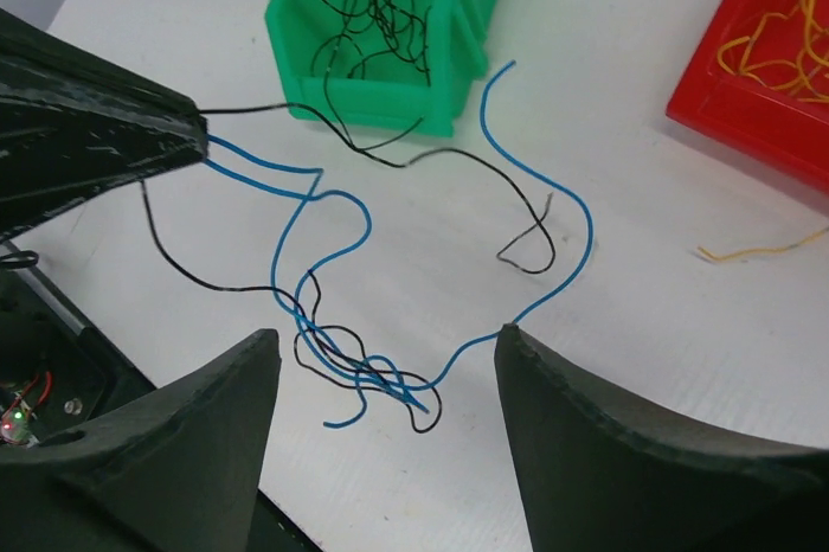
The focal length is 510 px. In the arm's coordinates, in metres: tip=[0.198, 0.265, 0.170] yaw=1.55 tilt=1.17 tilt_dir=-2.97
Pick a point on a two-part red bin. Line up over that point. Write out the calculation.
Two-part red bin: at (794, 130)
Spot straight below the gripper: (504, 372)
Gap right in the picture: about 0.140 m
Gap up in the picture: about 0.097 m
Picture right, in the arm's axes = (cos(yaw), sin(yaw)) = (cos(1.55), sin(1.55)) = (0.021, 1.000)
Picture up, in the arm's axes = (-sin(yaw), cos(yaw)) = (-1.000, 0.021)
Move = gap right * picture right + gap up * picture up = 0.140 * (0.021, 1.000) + 0.097 * (-1.000, 0.021) = (-0.094, 0.142) m
Target = tip + move = (0.198, 0.265) + (-0.094, 0.142) = (0.104, 0.407) m
Length of the move = sqrt((-0.094)^2 + 0.142^2) = 0.170 m
Lined up before the move (within 0.02 m)? 0.170 >= 0.02, so no
